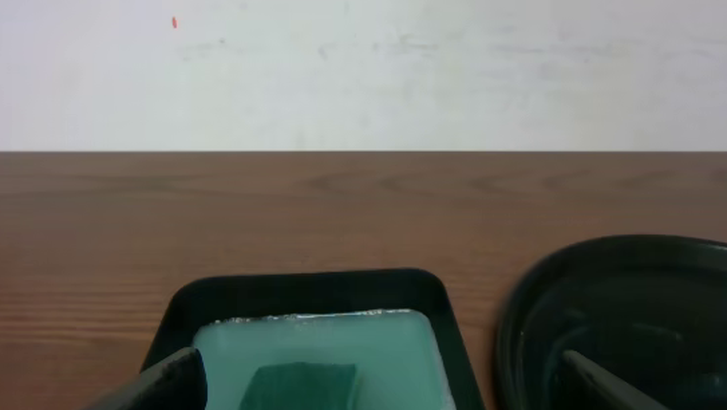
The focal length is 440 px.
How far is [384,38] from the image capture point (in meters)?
0.54

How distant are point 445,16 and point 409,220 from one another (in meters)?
0.26

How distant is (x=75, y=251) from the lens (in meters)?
0.41

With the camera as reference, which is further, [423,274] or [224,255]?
[224,255]

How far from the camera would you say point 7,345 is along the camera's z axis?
311 millimetres

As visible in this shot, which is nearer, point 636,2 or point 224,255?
point 224,255

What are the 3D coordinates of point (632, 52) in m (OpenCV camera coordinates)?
(0.352, -0.199, 0.558)

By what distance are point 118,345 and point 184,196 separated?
225 millimetres

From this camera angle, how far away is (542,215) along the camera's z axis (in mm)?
469

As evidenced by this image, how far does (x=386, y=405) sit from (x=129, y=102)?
1.689ft

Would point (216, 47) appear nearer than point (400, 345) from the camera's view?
No

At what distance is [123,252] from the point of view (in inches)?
16.10

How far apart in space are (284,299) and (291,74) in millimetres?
341

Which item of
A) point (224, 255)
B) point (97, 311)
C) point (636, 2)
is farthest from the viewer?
point (636, 2)

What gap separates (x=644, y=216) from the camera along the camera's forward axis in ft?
1.53

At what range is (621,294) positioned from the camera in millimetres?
348

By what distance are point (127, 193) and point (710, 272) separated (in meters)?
0.60

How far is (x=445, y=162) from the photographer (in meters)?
0.58

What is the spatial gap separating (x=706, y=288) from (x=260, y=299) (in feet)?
1.21

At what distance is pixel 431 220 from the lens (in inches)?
18.02

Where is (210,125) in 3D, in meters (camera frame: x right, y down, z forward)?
(-0.204, -0.106, 0.592)

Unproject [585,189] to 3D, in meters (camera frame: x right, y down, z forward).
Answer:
(0.271, -0.019, 0.520)

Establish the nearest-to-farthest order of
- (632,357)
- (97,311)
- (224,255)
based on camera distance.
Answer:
(632,357)
(97,311)
(224,255)
